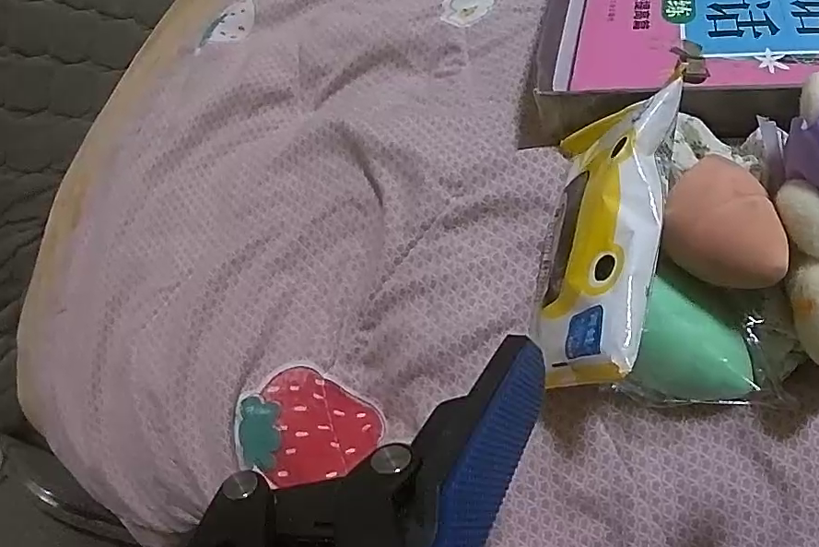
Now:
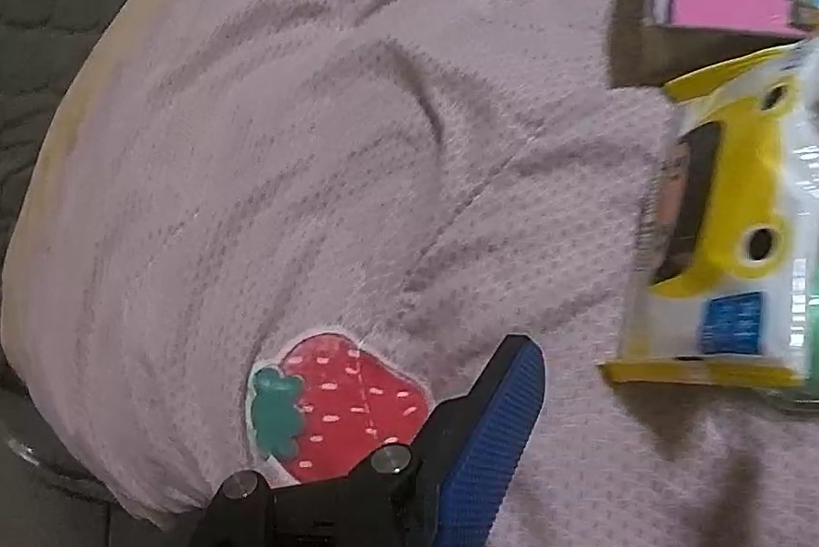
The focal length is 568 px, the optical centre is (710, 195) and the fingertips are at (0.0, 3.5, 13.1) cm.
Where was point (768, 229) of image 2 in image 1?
[610, 255]
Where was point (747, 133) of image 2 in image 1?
[599, 178]
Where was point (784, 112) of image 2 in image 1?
[624, 158]
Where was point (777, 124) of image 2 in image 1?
[617, 169]
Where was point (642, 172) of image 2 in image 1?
[542, 220]
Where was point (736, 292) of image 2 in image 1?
[586, 308]
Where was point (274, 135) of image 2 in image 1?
[251, 206]
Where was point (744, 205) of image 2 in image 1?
[594, 237]
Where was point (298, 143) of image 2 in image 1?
[270, 212]
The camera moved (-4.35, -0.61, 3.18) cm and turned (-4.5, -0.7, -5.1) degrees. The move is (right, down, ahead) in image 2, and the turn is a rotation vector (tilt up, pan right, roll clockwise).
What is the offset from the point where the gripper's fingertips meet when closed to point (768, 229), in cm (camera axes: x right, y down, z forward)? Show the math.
In image 1: (610, 255)
Lens distortion: small
Corrected for the turn = (610, 255) rotated by (4.5, 0.7, 5.1) degrees = (615, 201)
Disparity in x = 615 - 768 = -153 px
Pixels from centre = 615 - 710 = -95 px
Depth = (focal length · move right - pixels from centre · move ahead) / disparity = (568 · (-4.35) - (-95) · 3.18) / (-153) = (-2470.8 - (-302.1)) / (-153) = -2168.7 / (-153) = 14.2 cm
Right of the camera = (x - centre x) · depth / focal length = (768 - 710) · 14.2 / 568 = 1.4 cm
Down from the camera = (y - centre y) · depth / focal length = (229 - 195) · 14.2 / 568 = 0.8 cm
From the fingertips = (right, down, depth) - fingertips = (1.4, 0.8, 14.2) - (0.0, 3.5, 13.1) = (1.4, -2.7, 1.1) cm
Between the fingers? no
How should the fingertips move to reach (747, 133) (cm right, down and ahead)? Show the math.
In image 1: (599, 178)
Lens distortion: small
Corrected for the turn = (599, 178) rotated by (4.5, 0.7, 5.1) degrees = (609, 124)
Disparity in x = 609 - 747 = -138 px
Pixels from centre = 609 - 710 = -101 px
Depth = (focal length · move right - pixels from centre · move ahead) / disparity = (568 · (-4.35) - (-101) · 3.18) / (-138) = (-2470.8 - (-321.18)) / (-138) = -2149.62 / (-138) = 15.6 cm
Right of the camera = (x - centre x) · depth / focal length = (747 - 710) · 15.6 / 568 = 1.0 cm
Down from the camera = (y - centre y) · depth / focal length = (133 - 195) · 15.6 / 568 = -1.7 cm
From the fingertips = (right, down, depth) - fingertips = (1.0, -1.7, 15.6) - (0.0, 3.5, 13.1) = (1.0, -5.2, 2.5) cm
Between the fingers? no
